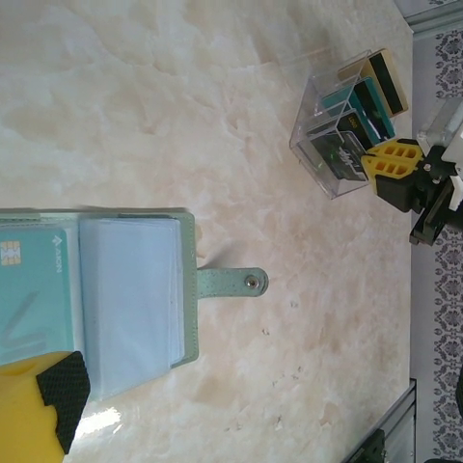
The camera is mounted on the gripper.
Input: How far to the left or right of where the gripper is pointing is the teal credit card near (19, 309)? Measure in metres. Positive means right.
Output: -0.117
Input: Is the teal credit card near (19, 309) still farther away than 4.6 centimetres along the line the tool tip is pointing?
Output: Yes
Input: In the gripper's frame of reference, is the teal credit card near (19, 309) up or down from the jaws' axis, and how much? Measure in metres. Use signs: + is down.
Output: 0.036
